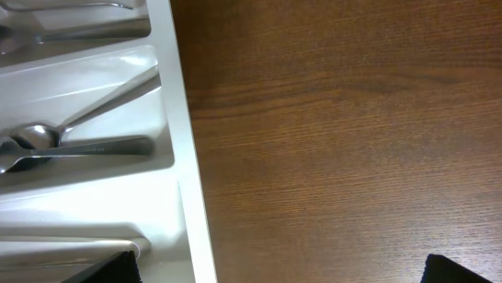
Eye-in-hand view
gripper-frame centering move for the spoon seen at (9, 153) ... 27.1 centimeters left, then 4.8 centimeters down
